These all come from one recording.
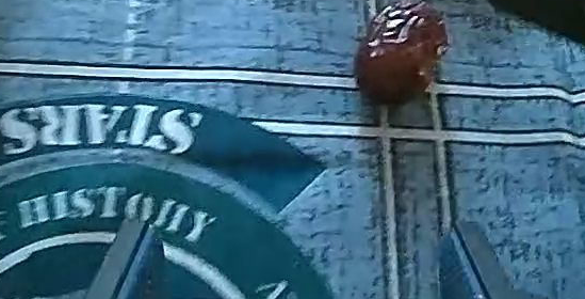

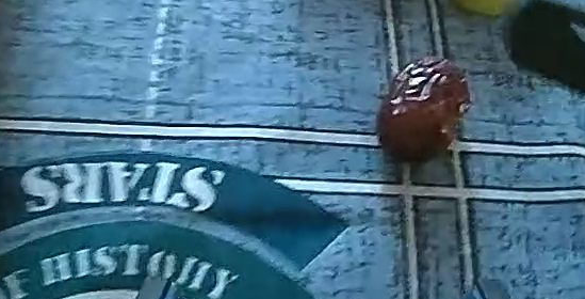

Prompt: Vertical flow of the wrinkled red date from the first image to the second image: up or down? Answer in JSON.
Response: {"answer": "down"}

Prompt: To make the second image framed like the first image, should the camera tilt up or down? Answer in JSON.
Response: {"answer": "down"}

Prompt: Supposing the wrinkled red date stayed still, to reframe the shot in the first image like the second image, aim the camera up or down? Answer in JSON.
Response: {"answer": "up"}

